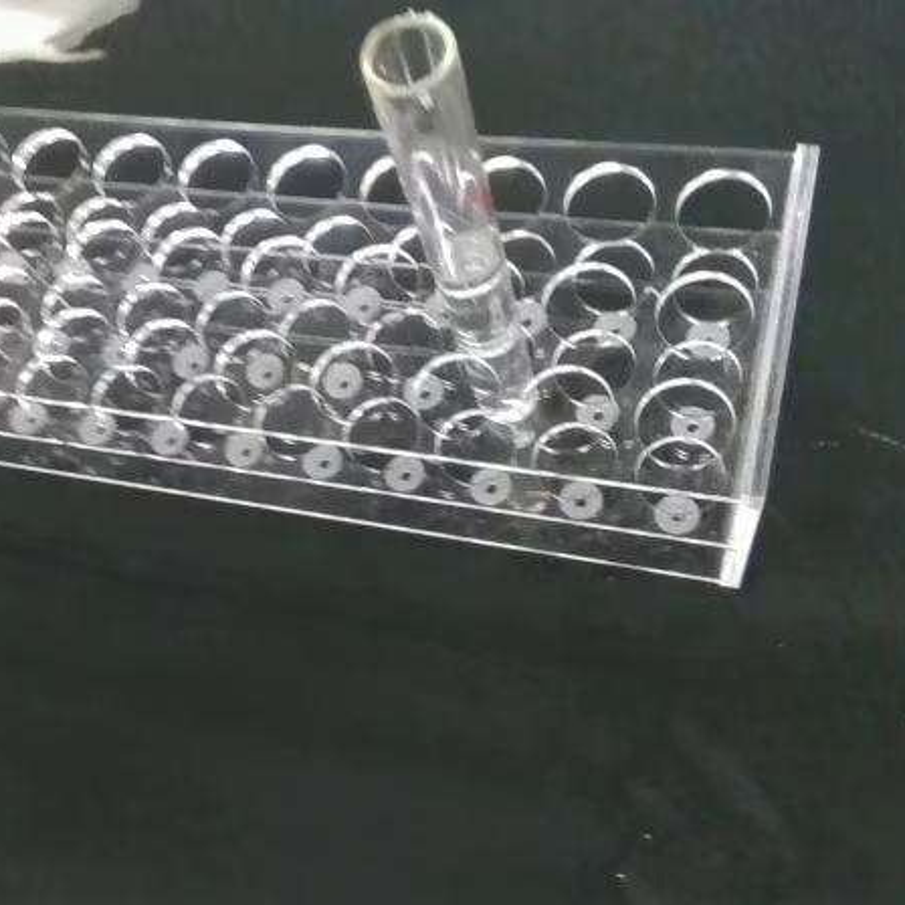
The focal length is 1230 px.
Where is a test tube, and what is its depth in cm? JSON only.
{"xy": [451, 225], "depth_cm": 24.2}
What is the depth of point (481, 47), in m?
0.379
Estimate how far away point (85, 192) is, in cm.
32.7
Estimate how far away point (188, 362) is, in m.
0.334
